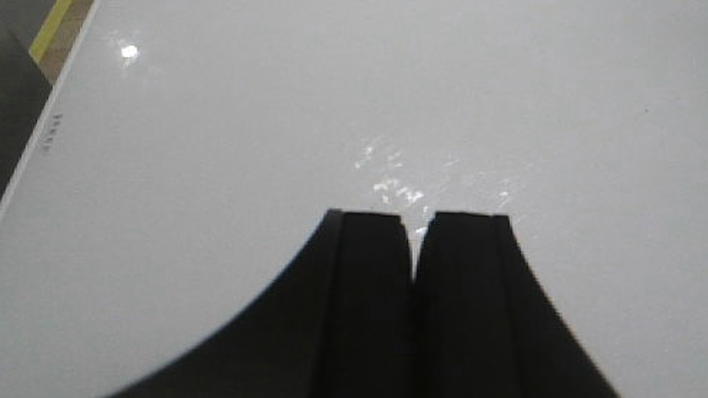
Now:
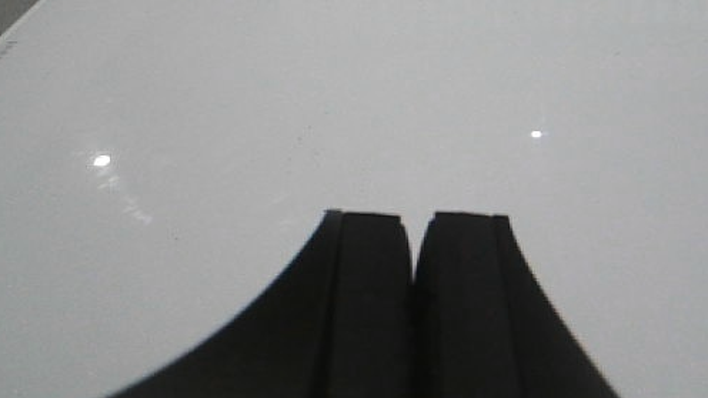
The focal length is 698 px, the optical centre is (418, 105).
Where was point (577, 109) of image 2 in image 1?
[614, 191]
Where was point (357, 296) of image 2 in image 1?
on the gripper
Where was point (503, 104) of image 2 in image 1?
[542, 187]
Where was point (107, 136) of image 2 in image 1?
[177, 242]
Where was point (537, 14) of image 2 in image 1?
[567, 53]
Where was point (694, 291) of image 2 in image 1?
out of view
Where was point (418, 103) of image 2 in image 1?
[461, 187]
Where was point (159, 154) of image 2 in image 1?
[228, 265]
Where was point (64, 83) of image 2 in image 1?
[122, 170]
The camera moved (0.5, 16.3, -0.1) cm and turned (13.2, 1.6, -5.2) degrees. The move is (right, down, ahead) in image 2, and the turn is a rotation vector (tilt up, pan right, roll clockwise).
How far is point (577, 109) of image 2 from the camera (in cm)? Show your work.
Same point in image 1: (614, 191)
Lens distortion: small
Without the rotation = (614, 191) rotated by (-13.2, -1.6, 5.2) degrees = (588, 379)
Disparity in y = 379 - 109 = 270 px
Pixels from centre = 379 - 105 = 274 px
Depth = (focal length · move down - pixels from centre · move ahead) / disparity = (698 · 16.3 - 274 · (-0.1)) / 270 = (11377.4 - (-27.4)) / 270 = 11404.8 / 270 = 42.2 cm
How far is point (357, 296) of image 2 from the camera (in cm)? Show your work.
Same point in image 1: it moves with the camera, so can't triangulate
Depth by eye ≈ 9.1 cm
